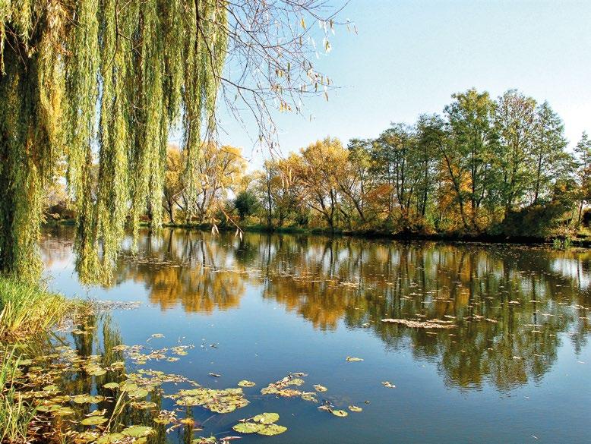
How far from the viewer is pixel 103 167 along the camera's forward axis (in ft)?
11.6

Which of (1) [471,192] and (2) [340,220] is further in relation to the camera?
(2) [340,220]

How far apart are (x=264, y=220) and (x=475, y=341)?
38.3 metres

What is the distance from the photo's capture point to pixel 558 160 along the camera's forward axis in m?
27.1

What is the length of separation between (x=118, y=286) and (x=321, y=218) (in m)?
30.5

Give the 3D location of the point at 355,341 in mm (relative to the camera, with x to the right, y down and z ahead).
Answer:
(888, 1766, 6277)

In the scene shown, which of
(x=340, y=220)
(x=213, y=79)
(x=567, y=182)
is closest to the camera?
(x=213, y=79)

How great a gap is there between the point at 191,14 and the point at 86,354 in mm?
4214

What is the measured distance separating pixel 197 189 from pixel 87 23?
4.78ft

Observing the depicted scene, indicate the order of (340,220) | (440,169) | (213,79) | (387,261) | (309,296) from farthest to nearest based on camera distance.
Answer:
(340,220) → (440,169) → (387,261) → (309,296) → (213,79)

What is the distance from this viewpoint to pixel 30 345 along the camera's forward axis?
5234mm

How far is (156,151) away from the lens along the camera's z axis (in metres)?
3.40

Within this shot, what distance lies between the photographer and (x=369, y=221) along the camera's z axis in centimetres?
3497

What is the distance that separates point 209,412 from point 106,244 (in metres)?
1.79

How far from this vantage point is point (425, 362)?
5.40m

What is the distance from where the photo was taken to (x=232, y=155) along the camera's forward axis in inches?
83.8

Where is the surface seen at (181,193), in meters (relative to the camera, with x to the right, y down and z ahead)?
(-0.64, -0.16, 2.40)

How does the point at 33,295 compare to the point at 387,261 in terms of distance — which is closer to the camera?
the point at 33,295

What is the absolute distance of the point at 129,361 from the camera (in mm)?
4988

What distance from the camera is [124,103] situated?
10.9ft

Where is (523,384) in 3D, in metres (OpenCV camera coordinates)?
(2.56, 1.83, 4.79)

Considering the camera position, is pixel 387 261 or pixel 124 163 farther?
pixel 387 261

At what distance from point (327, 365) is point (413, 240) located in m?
26.4
